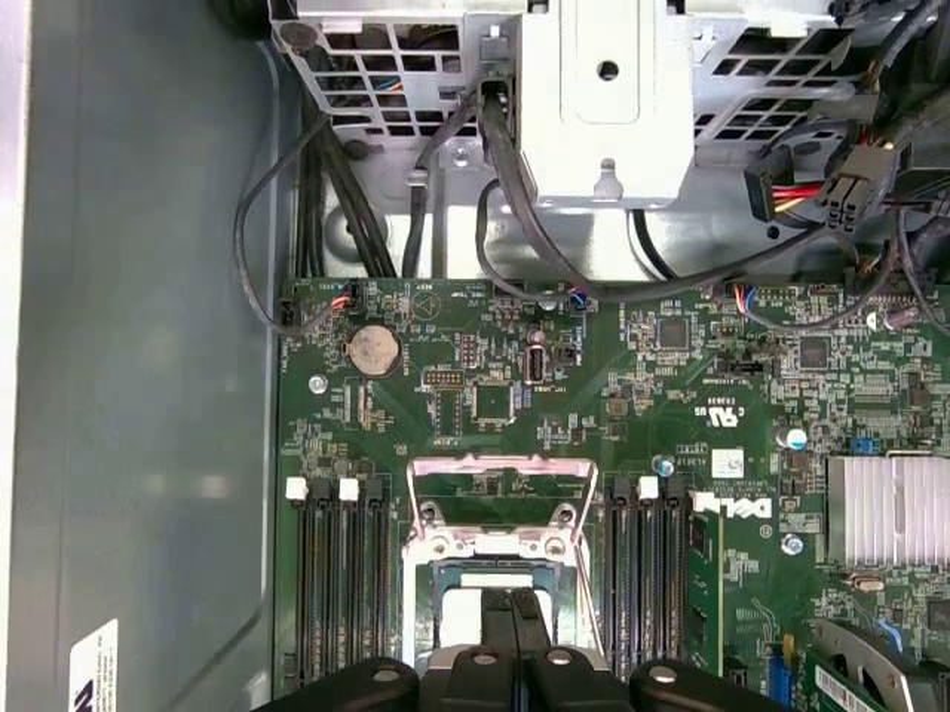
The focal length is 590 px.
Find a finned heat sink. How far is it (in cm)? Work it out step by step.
Location: (888, 511)
Opposite edges: (889, 457), (889, 564)
Size in pixels = 564 - 457 = 107 px
Actual size ≈ 4.2 cm
Depth = focal length · actual size / size in pixels = 590 · 4.2 / 107 = 23.2 cm
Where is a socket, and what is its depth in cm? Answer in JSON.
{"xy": [498, 552], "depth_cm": 23.4}
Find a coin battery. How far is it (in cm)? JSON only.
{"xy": [371, 349], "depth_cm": 23.8}
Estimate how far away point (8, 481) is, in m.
0.106
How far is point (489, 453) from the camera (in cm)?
24.0
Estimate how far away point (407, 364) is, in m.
0.243
